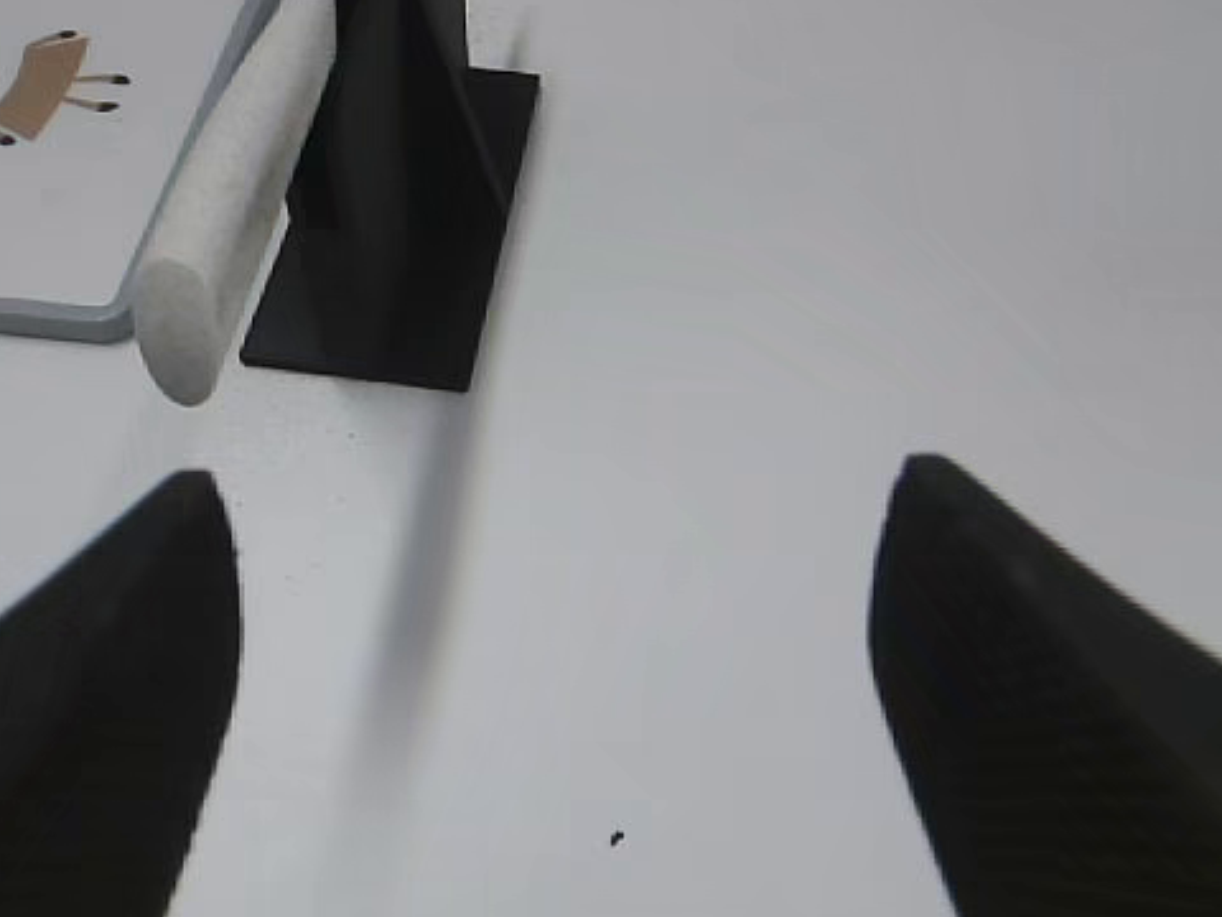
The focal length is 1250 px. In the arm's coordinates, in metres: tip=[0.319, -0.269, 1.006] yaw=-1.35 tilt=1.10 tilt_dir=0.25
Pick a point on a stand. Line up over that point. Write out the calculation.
Stand: pixel (395, 174)
Going straight down, the gripper lands: below the image
Offset right in the image ~ -0.057 m
Offset up in the image ~ 0.228 m
Image right, in the arm's axes = (cos(yaw), sin(yaw)) = (cos(-1.35), sin(-1.35)) = (0.219, -0.976)
Image up, in the arm's axes = (-sin(yaw), cos(yaw)) = (0.976, 0.219)
Move = offset right * image right + offset up * image up = -0.057 * (0.219, -0.976) + 0.228 * (0.976, 0.219) = (0.210, 0.106) m
Target = tip + move = (0.319, -0.269) + (0.210, 0.106) = (0.529, -0.163) m
Distance to move = sqrt(0.210**2 + 0.106**2) = 0.235 m
Lined up before moving (within 0.02 m)? 0.235 >= 0.02, so no
